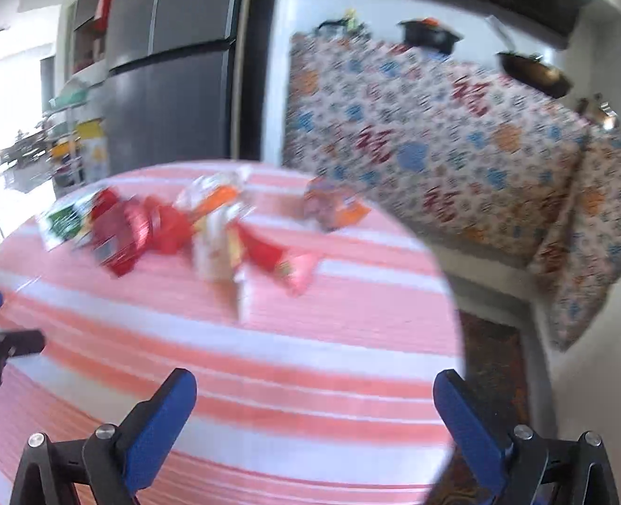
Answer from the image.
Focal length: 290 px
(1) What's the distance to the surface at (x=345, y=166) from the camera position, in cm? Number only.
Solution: 88.6
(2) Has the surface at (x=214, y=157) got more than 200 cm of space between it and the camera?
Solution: No.
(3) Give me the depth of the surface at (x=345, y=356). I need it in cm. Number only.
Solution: 20.7
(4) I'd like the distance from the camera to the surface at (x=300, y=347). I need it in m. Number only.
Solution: 0.211
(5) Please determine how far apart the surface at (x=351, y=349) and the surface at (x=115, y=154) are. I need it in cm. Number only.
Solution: 158.9
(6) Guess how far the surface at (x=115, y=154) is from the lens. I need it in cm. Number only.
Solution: 121.5
